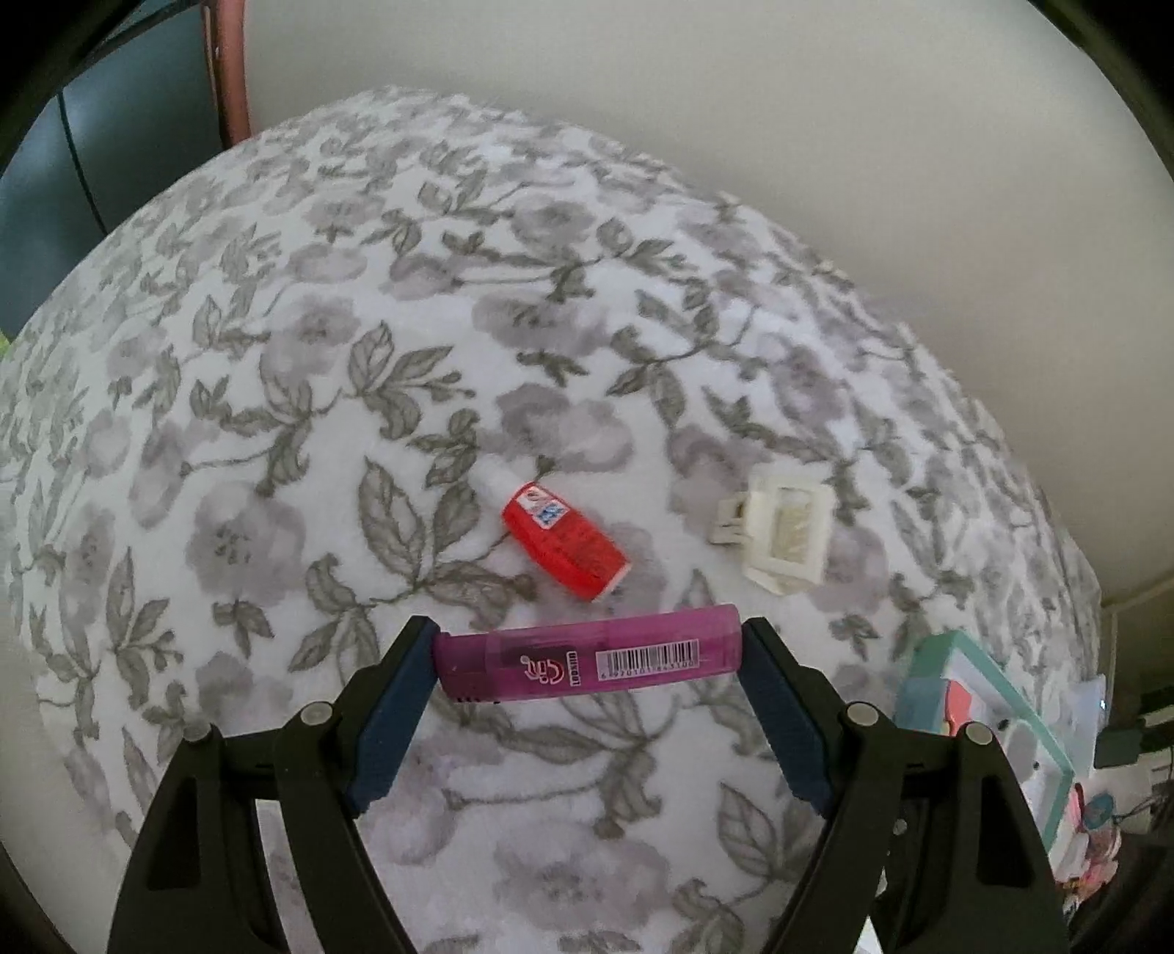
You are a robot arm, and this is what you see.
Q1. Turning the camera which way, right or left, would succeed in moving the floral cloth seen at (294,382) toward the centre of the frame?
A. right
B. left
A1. B

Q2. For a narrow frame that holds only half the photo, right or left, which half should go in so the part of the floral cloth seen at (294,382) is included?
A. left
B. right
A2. A

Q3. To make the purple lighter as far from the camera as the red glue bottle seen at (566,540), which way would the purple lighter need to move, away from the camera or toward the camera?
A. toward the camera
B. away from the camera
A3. B

